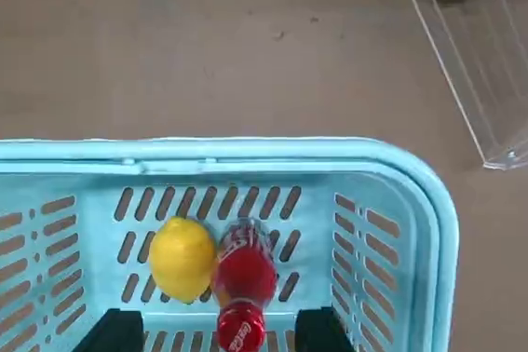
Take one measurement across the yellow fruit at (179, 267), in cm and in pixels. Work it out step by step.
Real span ≈ 7.7 cm
Edges: (172, 297), (192, 219)
Apparent span = √((192 - 172)² + (297 - 219)²) = 81 px
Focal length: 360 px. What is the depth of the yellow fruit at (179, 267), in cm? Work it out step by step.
Distance from the camera = focal length · real span / apparent span = 360 · 7.7 / 81 = 34.2 cm
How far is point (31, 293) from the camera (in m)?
0.293
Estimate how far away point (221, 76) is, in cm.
35.4
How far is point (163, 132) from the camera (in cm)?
36.5
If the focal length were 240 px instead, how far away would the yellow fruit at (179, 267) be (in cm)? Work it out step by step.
Distance from the camera = focal length · real span / apparent span = 240 · 7.7 / 81 = 22.8 cm
